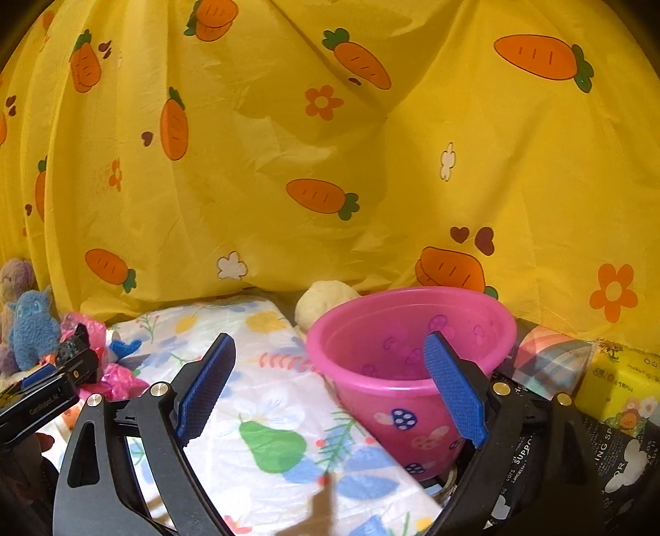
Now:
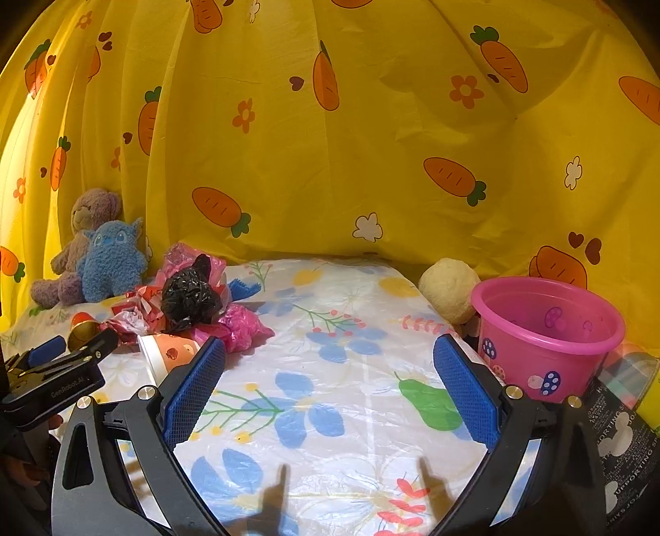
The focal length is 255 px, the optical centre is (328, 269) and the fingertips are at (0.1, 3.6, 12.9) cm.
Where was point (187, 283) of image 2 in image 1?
[64, 352]
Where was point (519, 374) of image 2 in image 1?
[363, 411]
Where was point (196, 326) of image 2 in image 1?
[80, 387]
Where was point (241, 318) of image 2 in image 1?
[115, 376]
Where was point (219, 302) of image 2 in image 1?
[100, 362]
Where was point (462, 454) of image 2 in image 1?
[286, 495]
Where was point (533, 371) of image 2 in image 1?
[376, 409]
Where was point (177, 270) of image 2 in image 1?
[65, 339]
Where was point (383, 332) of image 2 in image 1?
[238, 373]
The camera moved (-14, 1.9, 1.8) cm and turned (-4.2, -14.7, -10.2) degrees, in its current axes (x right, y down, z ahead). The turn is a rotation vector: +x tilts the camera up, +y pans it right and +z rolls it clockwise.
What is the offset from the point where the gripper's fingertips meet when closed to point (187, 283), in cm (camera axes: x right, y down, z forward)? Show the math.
In image 1: (64, 352)
Lens distortion: too large to triangulate
Depth: about 24.5 cm
Right of the camera: about -15.1 cm
Down from the camera: about 1.4 cm
Offset = (right, down, depth) - fingertips = (-15.1, 1.4, 24.5) - (0.1, 3.6, 12.9) = (-15.2, -2.2, 11.6) cm
Between the fingers? no
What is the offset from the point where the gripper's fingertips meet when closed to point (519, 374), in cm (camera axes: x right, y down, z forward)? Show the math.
In image 1: (363, 411)
Lens distortion: too large to triangulate
Depth: about 20.3 cm
Right of the camera: about 20.9 cm
Down from the camera: about 11.4 cm
Offset = (right, down, depth) - fingertips = (20.9, 11.4, 20.3) - (0.1, 3.6, 12.9) = (20.8, 7.8, 7.4) cm
Between the fingers? no
